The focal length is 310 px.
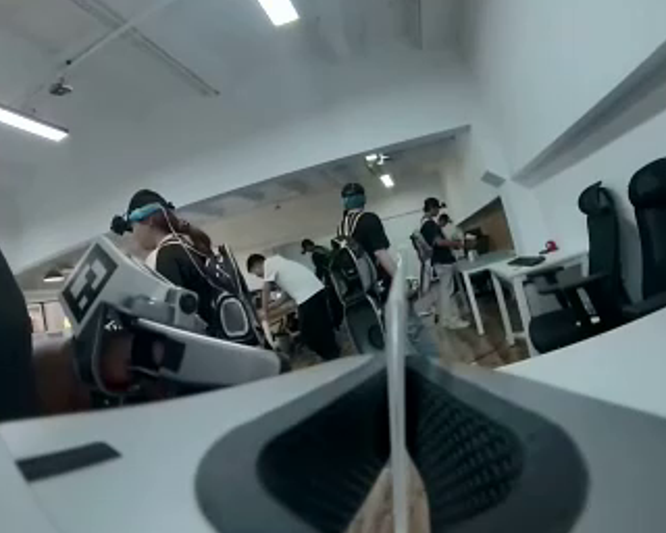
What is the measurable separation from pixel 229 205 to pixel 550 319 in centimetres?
431.9

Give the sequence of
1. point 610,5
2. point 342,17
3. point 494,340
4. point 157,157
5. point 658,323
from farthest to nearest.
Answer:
point 157,157 → point 494,340 → point 342,17 → point 610,5 → point 658,323

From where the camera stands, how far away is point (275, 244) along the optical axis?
193.41 inches

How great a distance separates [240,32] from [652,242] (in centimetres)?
338.2

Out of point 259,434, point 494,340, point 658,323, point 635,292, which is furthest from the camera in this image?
point 494,340

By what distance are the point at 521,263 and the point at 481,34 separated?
1.868 m

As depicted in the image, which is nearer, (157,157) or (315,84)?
(315,84)

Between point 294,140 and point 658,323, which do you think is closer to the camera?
point 658,323

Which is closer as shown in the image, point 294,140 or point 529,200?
point 529,200

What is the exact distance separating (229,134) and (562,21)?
321.9 centimetres

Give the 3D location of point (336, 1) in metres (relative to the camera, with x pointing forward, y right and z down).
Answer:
(2.022, -0.090, -2.109)

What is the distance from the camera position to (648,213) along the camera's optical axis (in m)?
0.865

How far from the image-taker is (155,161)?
11.704 ft

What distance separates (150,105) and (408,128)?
3.129 m

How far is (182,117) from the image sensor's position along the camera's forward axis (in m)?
3.415

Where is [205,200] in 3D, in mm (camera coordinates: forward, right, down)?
(3447, -1426, -679)

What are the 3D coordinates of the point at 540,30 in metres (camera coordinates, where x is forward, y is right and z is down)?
(1.092, 1.023, -1.214)

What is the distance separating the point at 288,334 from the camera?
16.602 feet

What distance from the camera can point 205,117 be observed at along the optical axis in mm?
3334

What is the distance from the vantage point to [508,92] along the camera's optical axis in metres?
1.810

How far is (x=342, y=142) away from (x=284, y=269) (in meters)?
1.370

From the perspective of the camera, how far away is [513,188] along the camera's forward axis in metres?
2.437

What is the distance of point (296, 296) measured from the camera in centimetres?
317.7
